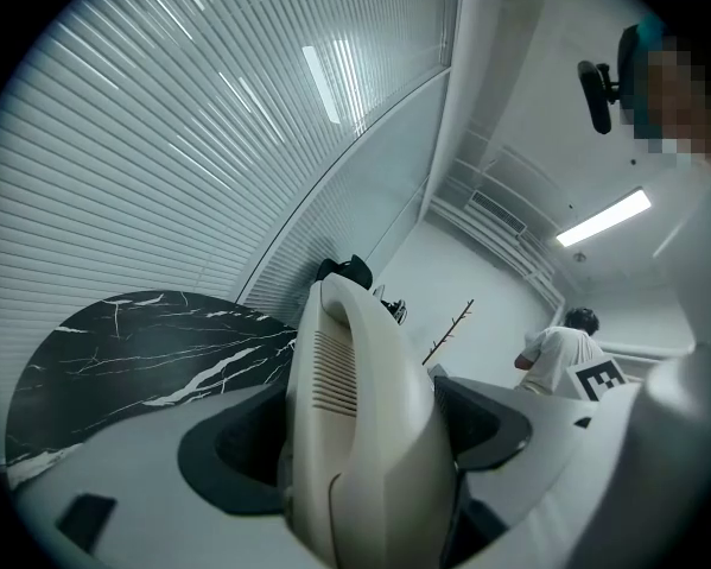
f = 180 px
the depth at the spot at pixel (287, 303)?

I'd estimate 37.3 inches.

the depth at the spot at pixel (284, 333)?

I'd estimate 22.5 inches.

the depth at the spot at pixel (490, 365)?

I'd estimate 90.6 inches.

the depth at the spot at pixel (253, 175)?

I'd estimate 15.3 inches.

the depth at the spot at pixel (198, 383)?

I'd estimate 8.1 inches.

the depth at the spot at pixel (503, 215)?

I'd estimate 74.8 inches.

